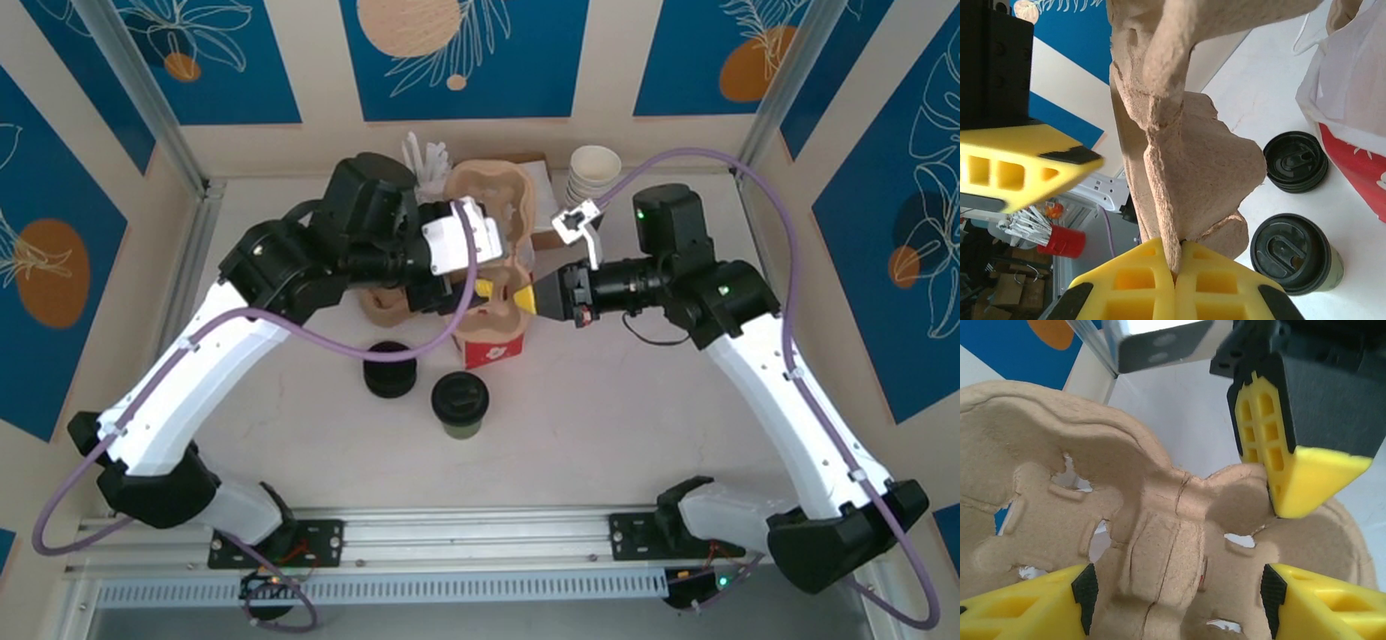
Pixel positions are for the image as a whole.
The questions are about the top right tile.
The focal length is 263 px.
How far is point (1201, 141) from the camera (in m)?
0.100
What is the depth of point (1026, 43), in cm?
14.0
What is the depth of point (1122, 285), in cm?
7.1
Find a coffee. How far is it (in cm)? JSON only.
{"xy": [1296, 253], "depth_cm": 27.7}
